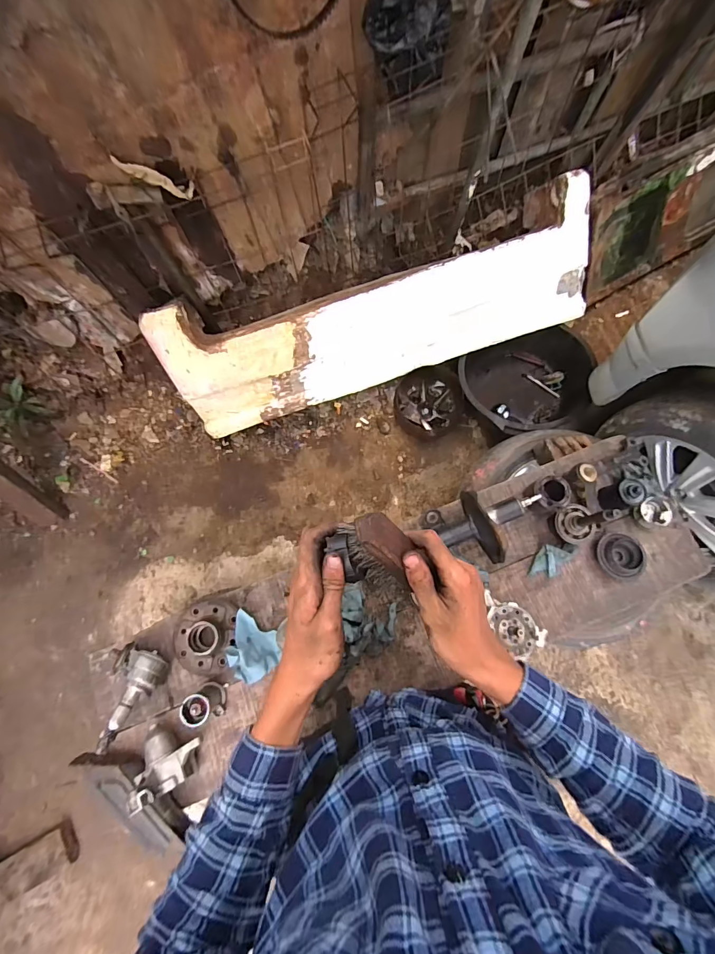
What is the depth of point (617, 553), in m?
0.859
